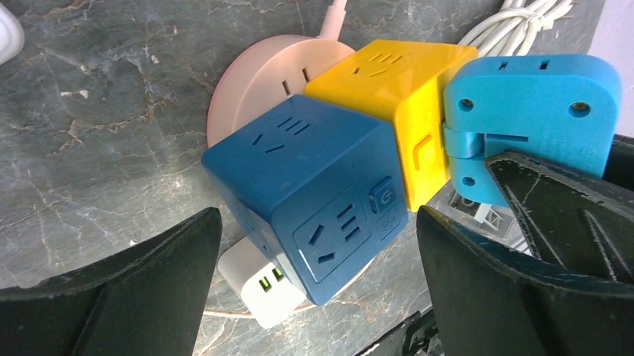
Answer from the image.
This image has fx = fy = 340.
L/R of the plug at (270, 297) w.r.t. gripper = Left
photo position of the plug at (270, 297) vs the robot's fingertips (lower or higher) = Lower
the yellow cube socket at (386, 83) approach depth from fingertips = 4 centimeters
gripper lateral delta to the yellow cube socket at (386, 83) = Right 3 centimeters
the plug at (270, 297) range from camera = 20 centimeters
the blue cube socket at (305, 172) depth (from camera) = 11 centimeters
